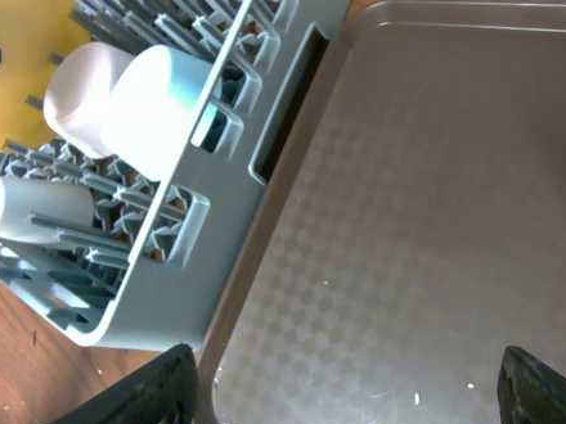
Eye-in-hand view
Input: how much distance between gripper fingers and the brown tray at <498, 185>
I need it in centimeters.
Output: 23.8 cm
Input: Left or right: which way must the jaws travel to line up with the grey dish rack at <124, 288>?
Output: left
Input: Align with the white cup at <13, 198>: left or right?
Output: left
Input: After going 40 cm forward, am I still short of the grey dish rack at <124, 288>?
Output: no
